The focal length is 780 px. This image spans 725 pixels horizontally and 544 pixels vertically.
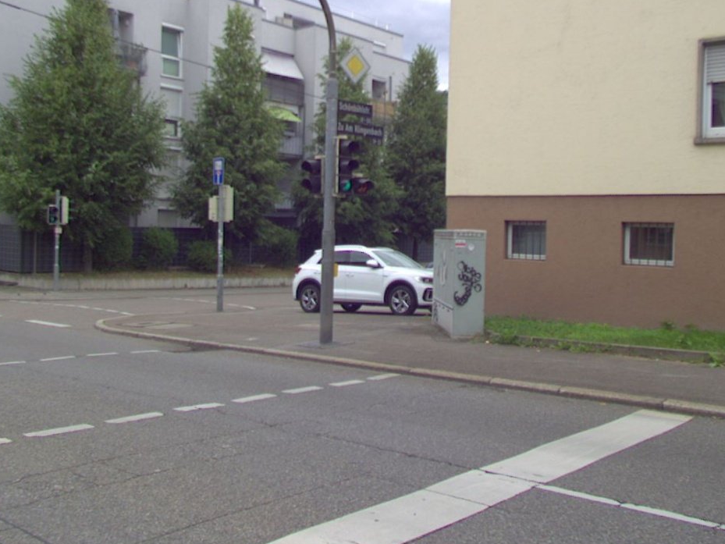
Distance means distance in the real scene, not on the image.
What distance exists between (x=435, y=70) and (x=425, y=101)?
6.15 ft

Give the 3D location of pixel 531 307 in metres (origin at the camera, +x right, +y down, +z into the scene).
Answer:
(3.10, 0.63, 14.49)

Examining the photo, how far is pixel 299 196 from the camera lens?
35.7 meters

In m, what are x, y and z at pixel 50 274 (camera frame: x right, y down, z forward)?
(-11.23, 0.08, 27.80)

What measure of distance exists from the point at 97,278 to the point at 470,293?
19571 mm

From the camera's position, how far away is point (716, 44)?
40.2 feet

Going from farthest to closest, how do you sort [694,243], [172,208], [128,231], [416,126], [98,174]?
[416,126]
[172,208]
[128,231]
[98,174]
[694,243]

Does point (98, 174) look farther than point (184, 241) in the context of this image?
No

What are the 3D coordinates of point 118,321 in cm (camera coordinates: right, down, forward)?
(-527, 103, 1675)

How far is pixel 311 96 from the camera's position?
4028cm

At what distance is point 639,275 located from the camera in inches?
518

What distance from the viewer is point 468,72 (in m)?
15.2

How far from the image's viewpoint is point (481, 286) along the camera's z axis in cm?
1206

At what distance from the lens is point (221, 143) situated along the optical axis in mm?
31325

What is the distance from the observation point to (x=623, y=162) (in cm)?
1324

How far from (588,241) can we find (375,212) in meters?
22.2

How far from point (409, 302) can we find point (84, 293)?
1390 cm

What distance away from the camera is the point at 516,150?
14548 mm

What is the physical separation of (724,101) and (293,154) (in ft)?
97.1

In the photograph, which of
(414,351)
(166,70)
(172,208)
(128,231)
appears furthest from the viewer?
(166,70)

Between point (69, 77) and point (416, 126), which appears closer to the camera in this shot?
point (69, 77)

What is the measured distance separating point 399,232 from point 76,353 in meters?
32.1

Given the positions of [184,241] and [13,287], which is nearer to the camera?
[13,287]
